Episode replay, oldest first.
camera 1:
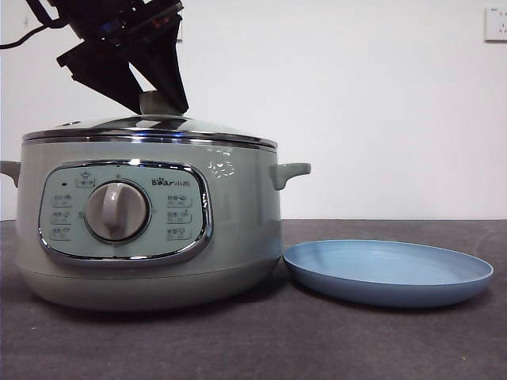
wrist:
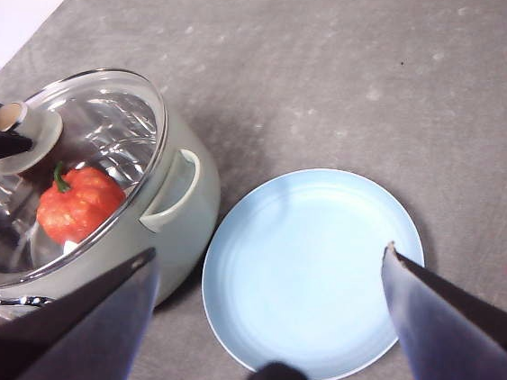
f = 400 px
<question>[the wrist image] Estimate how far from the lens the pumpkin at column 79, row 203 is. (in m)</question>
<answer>About 0.386 meters.</answer>
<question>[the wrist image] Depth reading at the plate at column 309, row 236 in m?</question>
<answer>About 0.397 meters.</answer>
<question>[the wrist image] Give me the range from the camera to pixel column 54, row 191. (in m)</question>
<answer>About 0.404 meters.</answer>
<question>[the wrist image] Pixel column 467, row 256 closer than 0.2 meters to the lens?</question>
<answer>No.</answer>
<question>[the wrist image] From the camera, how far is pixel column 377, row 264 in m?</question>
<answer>About 0.358 meters.</answer>
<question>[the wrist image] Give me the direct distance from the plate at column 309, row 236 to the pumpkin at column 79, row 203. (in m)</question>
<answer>About 0.218 meters.</answer>
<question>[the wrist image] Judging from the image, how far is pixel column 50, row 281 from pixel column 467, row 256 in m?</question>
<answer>About 0.334 meters.</answer>
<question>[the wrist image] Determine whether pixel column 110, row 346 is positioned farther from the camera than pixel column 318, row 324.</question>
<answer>No.</answer>
